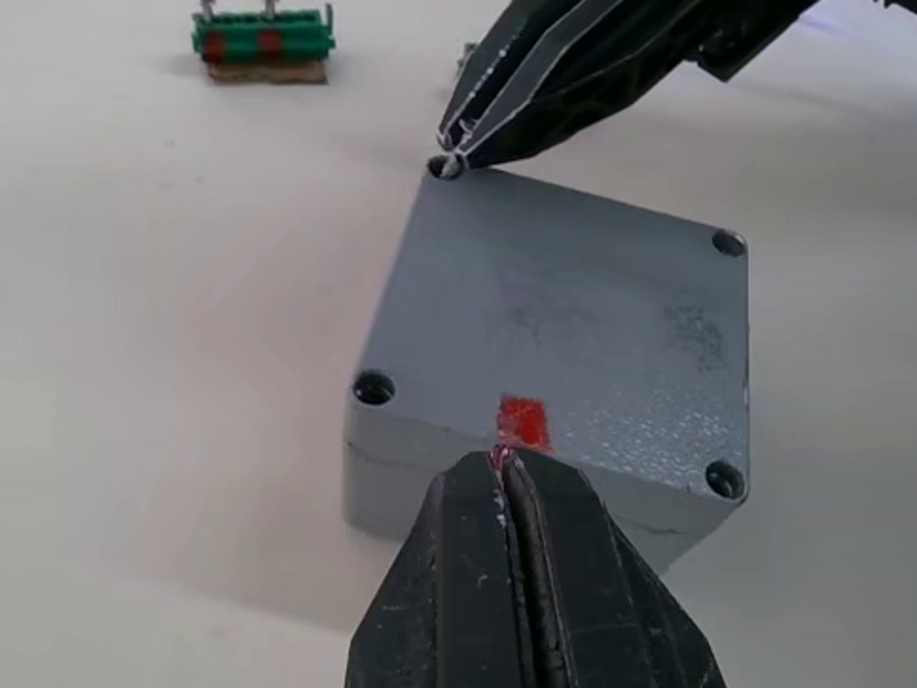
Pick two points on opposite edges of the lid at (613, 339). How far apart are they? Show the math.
Actual span: about 7.6 cm
Endpoints: (380, 309), (746, 357)
Apparent span = sqrt((746 - 380)^2 + (357 - 309)^2) = 369 px
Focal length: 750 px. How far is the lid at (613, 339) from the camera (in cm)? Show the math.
Depth = focal length * actual span / apparent span = 750 * 7.6 / 369 = 15.4 cm
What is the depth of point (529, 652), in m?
0.062
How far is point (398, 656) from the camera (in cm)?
6.2
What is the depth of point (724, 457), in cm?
13.8
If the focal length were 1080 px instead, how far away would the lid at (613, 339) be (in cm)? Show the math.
Depth = focal length * actual span / apparent span = 1080 * 7.6 / 369 = 22.2 cm
